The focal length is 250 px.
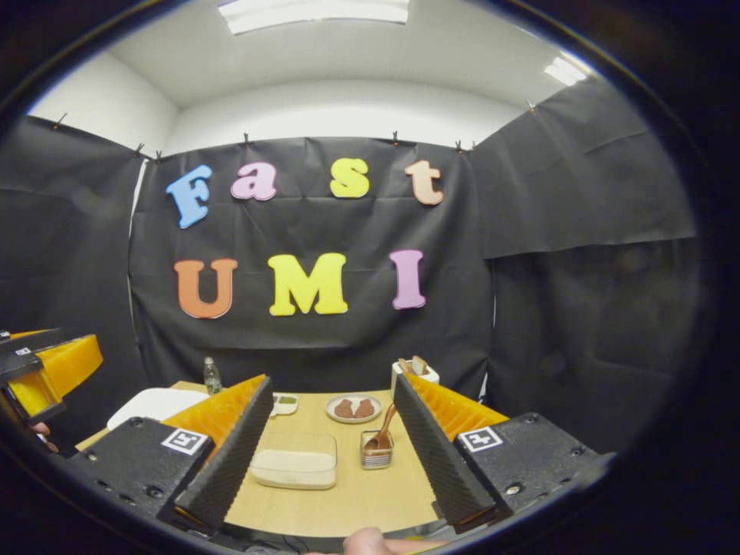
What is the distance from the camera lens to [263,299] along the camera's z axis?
1.022 meters

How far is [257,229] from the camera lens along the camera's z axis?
1059mm

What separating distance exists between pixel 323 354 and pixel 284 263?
0.502 metres

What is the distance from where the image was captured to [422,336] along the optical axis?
1.153m

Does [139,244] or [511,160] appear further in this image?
[511,160]

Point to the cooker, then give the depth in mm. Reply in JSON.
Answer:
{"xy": [154, 403], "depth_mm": 460}

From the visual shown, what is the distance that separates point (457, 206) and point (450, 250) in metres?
0.314

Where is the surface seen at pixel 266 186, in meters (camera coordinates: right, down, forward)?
(-0.502, -0.525, 1.089)

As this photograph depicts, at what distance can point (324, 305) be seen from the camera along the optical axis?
3.582ft

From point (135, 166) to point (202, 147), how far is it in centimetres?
54.1

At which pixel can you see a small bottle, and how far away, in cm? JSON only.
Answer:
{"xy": [210, 375], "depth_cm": 68.4}

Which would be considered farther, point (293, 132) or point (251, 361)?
point (293, 132)

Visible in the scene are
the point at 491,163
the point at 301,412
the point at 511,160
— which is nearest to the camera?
the point at 301,412

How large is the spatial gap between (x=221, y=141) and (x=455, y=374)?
2.052 m

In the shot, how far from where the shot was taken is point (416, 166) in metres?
1.316

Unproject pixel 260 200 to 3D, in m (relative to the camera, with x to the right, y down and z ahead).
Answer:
(-0.522, -0.433, 1.072)

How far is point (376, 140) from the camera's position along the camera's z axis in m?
1.316

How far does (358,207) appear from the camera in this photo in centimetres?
119.5

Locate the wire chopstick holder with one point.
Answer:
[376,452]

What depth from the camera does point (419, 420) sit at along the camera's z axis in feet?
0.322
